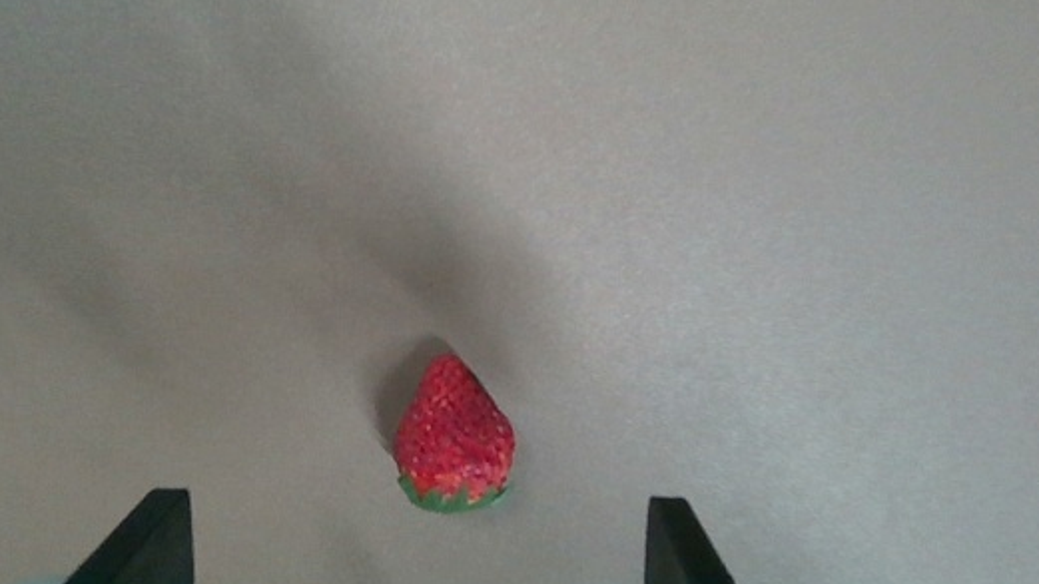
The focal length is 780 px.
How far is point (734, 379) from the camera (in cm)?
21.2
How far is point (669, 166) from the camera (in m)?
0.201
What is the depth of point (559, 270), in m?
0.205
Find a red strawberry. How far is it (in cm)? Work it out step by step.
Pixel: (455, 443)
Endpoints: (437, 509), (474, 374)
Size in pixels = sqrt((474 - 437)^2 + (509 - 374)^2) = 140 px
Real size ≈ 3.5 cm
Depth = focal length * real size / size in pixels = 780 * 3.5 / 140 = 19.5 cm
